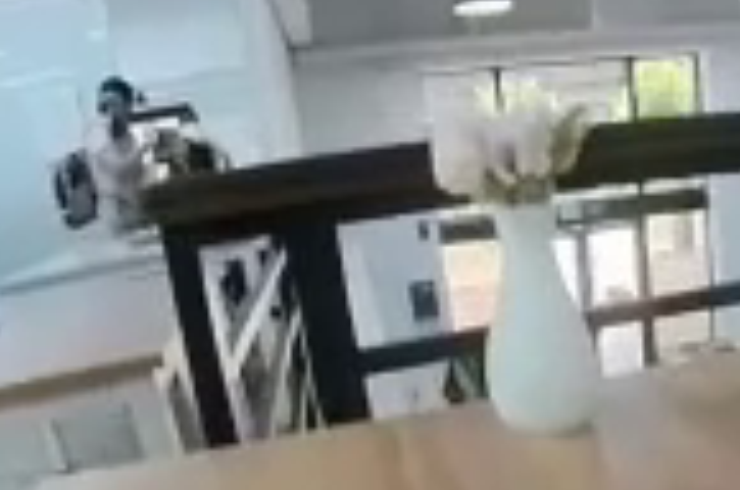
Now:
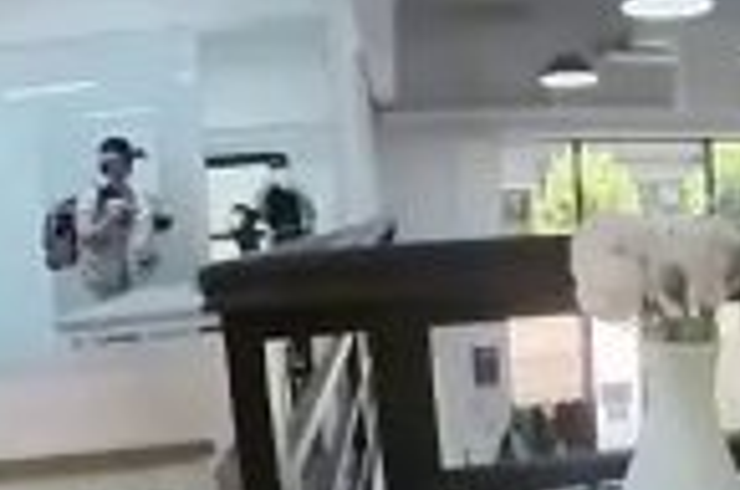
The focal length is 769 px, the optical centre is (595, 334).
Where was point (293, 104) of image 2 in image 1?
[207, 53]
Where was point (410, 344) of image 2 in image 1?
[320, 242]
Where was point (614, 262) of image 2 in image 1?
[461, 144]
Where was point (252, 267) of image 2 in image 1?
[169, 189]
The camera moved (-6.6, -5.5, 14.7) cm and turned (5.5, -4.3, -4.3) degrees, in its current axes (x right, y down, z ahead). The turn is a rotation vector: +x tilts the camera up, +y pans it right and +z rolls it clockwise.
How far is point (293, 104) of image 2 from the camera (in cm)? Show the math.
Match in image 1: (207, 53)
Lens distortion: too large to triangulate
Depth ~ 495.5 cm
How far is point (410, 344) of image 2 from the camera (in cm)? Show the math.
Match in image 1: (320, 242)
Lens distortion: too large to triangulate
Depth ~ 72.9 cm
